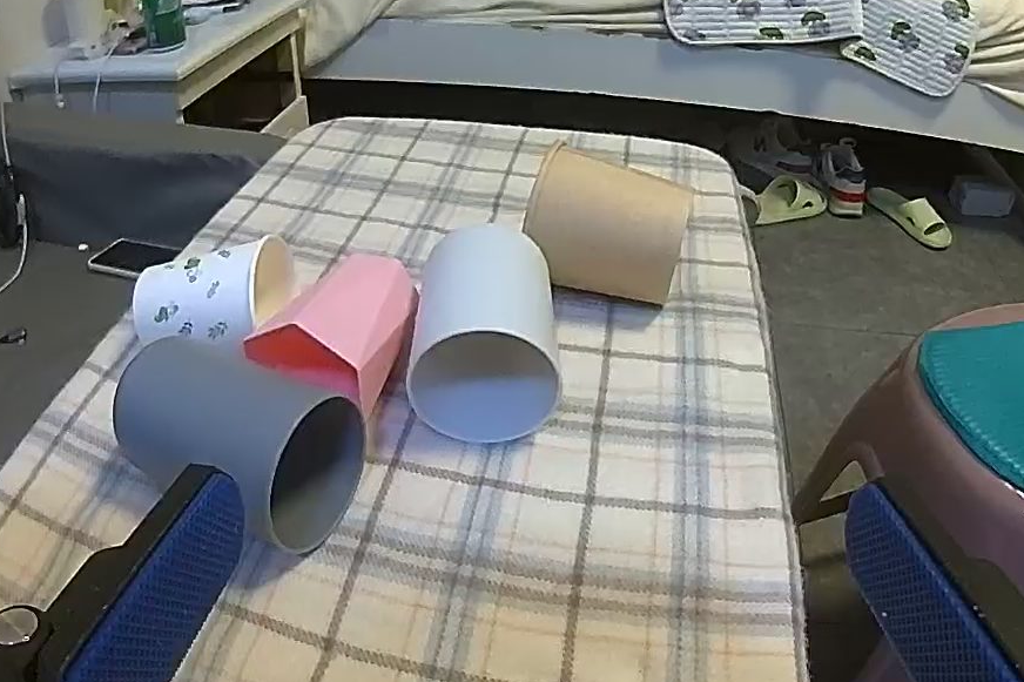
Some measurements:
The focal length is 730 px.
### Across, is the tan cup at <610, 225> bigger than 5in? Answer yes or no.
no

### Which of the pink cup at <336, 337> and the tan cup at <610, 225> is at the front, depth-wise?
the pink cup

